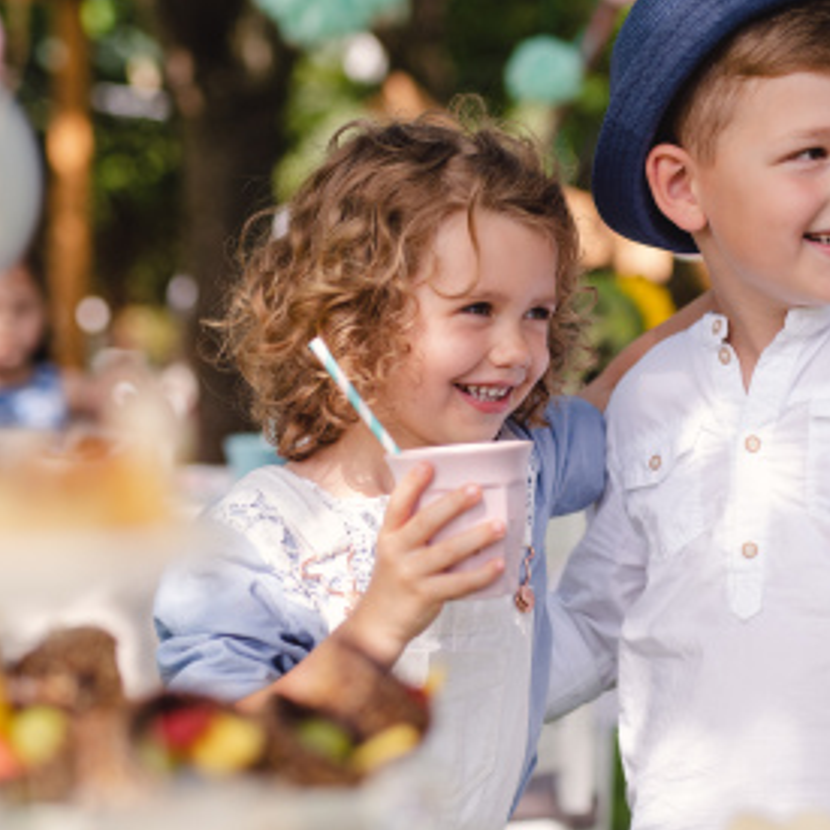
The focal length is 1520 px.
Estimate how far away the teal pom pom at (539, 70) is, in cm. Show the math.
Edge pixels: (504, 70), (584, 70)
Actual span ≈ 27.3 cm
Span in the image = 584 - 504 = 80 px
Depth = focal length * actual span / span in the image = 1520 * 27.3 / 80 = 518.7 cm
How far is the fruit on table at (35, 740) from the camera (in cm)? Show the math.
Edge pixels: (37, 705), (37, 766)
Actual span ≈ 3.9 cm
Span in the image = 766 - 705 = 61 px
Depth = focal length * actual span / span in the image = 1520 * 3.9 / 61 = 97.2 cm
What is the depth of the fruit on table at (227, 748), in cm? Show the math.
Edge pixels: (192, 747), (263, 747)
Actual span ≈ 4.7 cm
Span in the image = 263 - 192 = 71 px
Depth = focal length * actual span / span in the image = 1520 * 4.7 / 71 = 100.6 cm
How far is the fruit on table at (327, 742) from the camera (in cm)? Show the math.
Edge pixels: (299, 724), (349, 753)
Actual span ≈ 4.0 cm
Span in the image = sqrt((349 - 299)^2 + (753 - 724)^2) = 58 px
Depth = focal length * actual span / span in the image = 1520 * 4.0 / 58 = 104.8 cm
